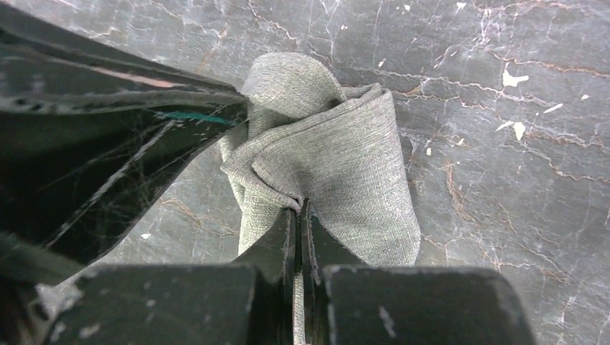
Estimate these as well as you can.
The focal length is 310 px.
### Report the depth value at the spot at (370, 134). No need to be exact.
Seen from the camera, the spot at (370, 134) lies at a depth of 142 millimetres.

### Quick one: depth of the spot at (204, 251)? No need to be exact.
The camera sees the spot at (204, 251) at a depth of 190 millimetres.

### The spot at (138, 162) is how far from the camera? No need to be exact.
From where the picture was taken, the spot at (138, 162) is about 97 millimetres away.

